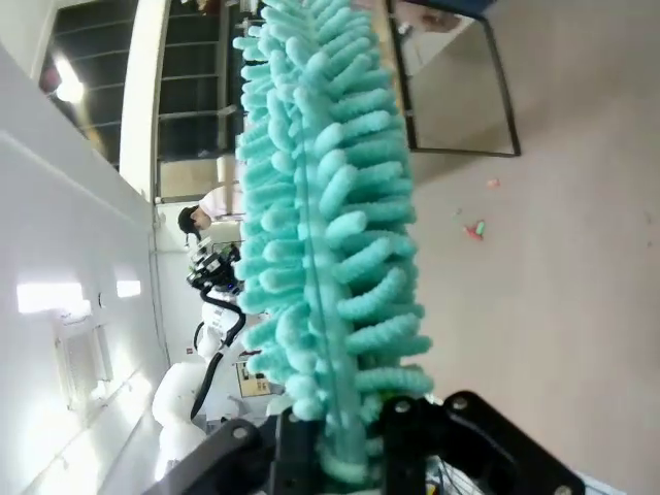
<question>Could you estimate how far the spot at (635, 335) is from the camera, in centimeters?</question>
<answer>around 25.8 centimeters</answer>
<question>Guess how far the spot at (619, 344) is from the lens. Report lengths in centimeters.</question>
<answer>around 27.8 centimeters</answer>
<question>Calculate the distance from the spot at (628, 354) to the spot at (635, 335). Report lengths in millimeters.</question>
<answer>around 21 millimeters</answer>
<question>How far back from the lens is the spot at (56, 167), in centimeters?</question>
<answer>around 228.4 centimeters</answer>
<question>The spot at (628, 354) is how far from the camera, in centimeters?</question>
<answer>around 26.6 centimeters</answer>
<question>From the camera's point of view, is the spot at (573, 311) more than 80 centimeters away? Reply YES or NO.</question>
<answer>NO</answer>
